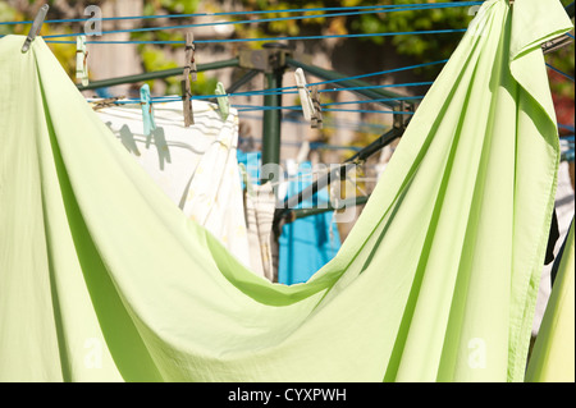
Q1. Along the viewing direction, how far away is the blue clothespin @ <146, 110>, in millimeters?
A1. The depth is 1480 mm.

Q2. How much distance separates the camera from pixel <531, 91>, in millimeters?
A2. The camera is 1132 mm from pixel <531, 91>.

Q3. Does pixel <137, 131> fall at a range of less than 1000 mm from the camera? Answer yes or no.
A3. No.

